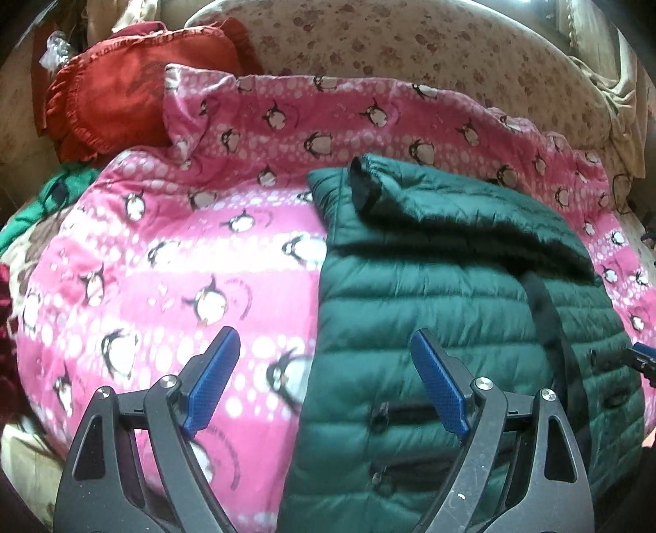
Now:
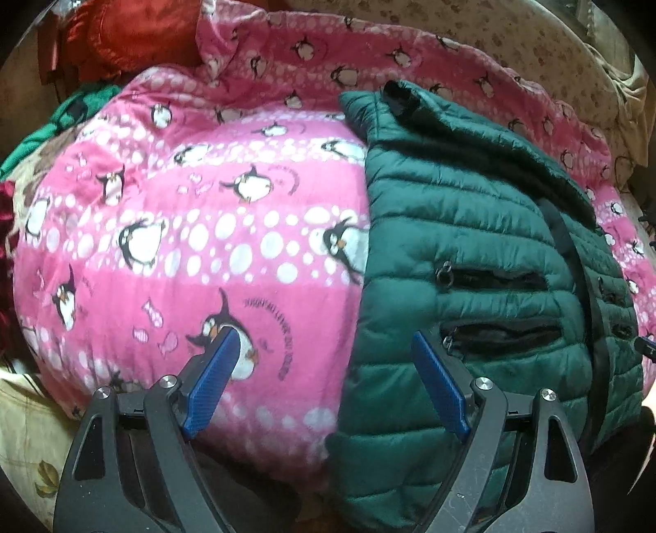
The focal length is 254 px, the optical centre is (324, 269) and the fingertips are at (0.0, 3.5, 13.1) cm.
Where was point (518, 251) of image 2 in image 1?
[482, 366]
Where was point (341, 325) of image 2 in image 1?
[281, 456]
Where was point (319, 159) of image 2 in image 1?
[276, 269]
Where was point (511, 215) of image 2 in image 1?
[482, 319]
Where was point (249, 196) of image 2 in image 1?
[206, 317]
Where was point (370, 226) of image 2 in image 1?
[313, 358]
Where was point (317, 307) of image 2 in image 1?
[259, 440]
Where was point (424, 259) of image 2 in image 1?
[362, 399]
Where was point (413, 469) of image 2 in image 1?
out of view
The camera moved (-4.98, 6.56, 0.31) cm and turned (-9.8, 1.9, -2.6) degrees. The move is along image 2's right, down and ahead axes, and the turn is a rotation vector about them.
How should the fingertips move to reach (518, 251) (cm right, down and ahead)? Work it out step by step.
In image 1: (482, 366)
Lens distortion: too large to triangulate
Depth by eye ≈ 16.4 cm
Right of the camera ≈ 15.9 cm
Down from the camera ≈ -1.5 cm
From the fingertips = (right, down, depth) − fingertips = (15.9, -1.5, 16.4) − (0.0, 3.5, 13.1) = (15.9, -5.0, 3.3) cm
Between the fingers? no
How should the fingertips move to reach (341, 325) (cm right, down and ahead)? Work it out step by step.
In image 1: (281, 456)
Lens distortion: too large to triangulate
Depth by eye ≈ 15.1 cm
Right of the camera = (x − centre x) × depth ÷ focal length = (341 − 324) × 15.1 ÷ 254 = 1.0 cm
Down from the camera = (y − centre y) × depth ÷ focal length = (325 − 269) × 15.1 ÷ 254 = 3.3 cm
From the fingertips = (right, down, depth) − fingertips = (1.0, 3.3, 15.1) − (0.0, 3.5, 13.1) = (1.0, -0.2, 2.0) cm
Between the fingers? no
